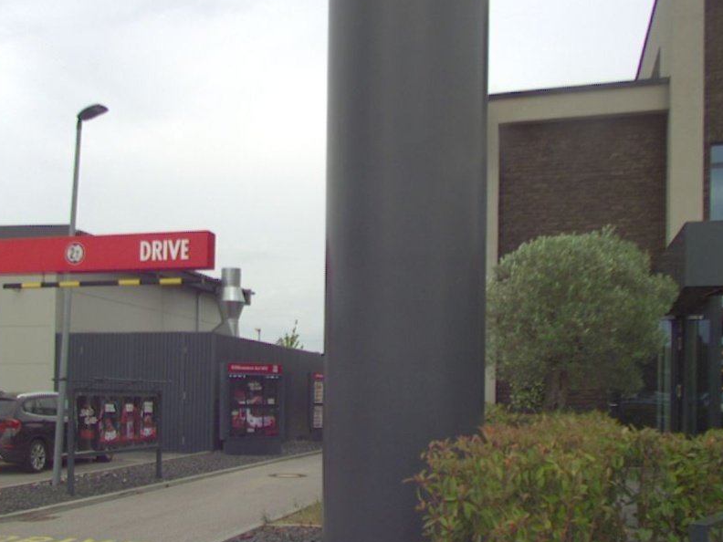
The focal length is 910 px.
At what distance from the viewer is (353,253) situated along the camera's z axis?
662 cm

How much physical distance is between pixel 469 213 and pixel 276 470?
12.9 metres

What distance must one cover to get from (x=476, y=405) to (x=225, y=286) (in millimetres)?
26847

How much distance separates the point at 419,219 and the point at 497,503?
7.67 ft

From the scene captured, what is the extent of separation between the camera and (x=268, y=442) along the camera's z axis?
73.7 ft

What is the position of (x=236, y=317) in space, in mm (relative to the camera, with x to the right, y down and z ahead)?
(-4533, 1611, 32803)

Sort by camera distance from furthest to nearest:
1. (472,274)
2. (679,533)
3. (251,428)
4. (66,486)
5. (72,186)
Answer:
1. (251,428)
2. (72,186)
3. (66,486)
4. (472,274)
5. (679,533)

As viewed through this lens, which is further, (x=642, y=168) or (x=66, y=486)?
(x=642, y=168)

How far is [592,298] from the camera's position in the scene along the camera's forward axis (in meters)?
10.2

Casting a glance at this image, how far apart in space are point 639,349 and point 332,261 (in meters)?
4.64

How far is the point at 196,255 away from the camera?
32.7 feet

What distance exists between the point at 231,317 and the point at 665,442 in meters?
27.5

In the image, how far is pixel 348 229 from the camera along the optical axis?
262 inches

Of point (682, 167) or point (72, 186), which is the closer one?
point (72, 186)

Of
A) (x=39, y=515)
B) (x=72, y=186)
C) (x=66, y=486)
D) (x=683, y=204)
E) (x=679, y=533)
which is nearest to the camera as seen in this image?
(x=679, y=533)

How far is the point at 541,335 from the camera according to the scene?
32.1ft

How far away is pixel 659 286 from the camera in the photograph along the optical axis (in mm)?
10167

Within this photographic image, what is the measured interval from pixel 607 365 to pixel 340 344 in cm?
530

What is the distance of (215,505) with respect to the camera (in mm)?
11733

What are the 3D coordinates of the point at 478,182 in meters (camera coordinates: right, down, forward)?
(0.80, -0.59, 6.77)

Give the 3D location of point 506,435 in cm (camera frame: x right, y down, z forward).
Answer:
(79, 89, 514)

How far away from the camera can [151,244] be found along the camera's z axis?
1011cm

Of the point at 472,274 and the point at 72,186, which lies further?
the point at 72,186
